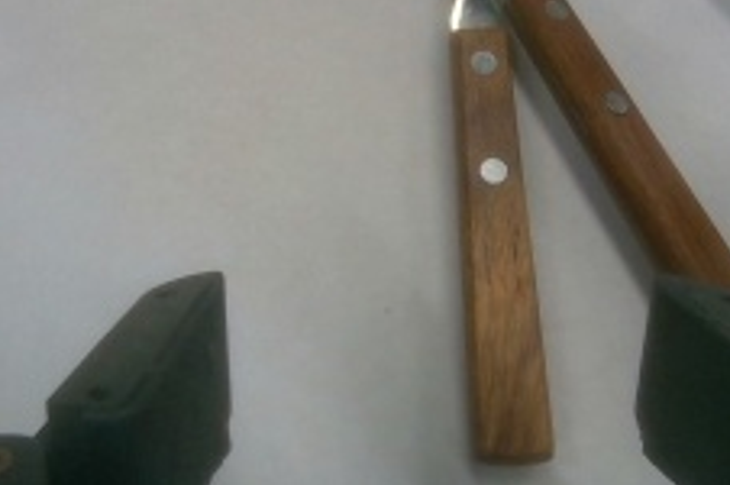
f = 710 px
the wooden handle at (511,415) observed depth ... 14cm.
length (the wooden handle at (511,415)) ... 10cm.
